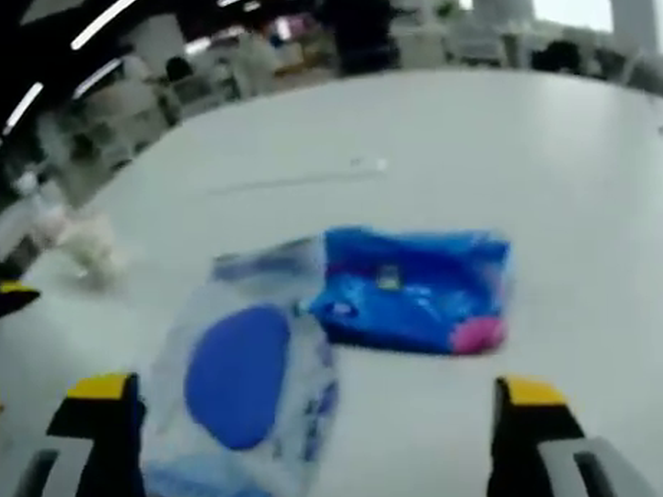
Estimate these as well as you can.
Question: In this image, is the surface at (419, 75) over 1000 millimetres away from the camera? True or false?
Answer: False

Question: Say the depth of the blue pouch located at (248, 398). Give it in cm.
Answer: 17.1 centimetres

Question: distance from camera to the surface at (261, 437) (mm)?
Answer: 151 millimetres

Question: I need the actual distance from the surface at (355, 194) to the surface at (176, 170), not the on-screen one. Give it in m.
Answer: 0.425 metres

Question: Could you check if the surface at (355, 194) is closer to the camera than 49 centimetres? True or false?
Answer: True

